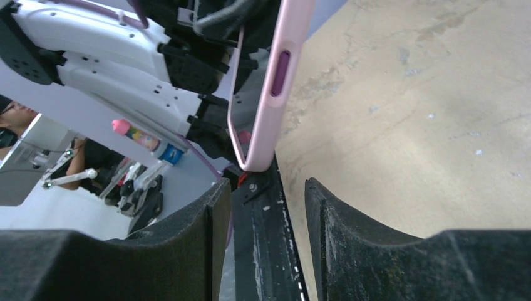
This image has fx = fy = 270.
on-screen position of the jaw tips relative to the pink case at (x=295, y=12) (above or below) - below
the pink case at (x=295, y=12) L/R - right
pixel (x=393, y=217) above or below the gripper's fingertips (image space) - below
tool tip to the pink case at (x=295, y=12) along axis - 1.7 centimeters
